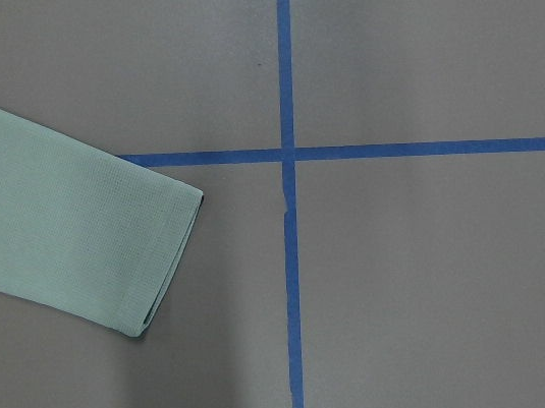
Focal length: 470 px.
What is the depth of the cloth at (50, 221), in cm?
36.5
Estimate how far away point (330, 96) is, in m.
0.367
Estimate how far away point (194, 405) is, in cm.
36.1
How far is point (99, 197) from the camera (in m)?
0.367
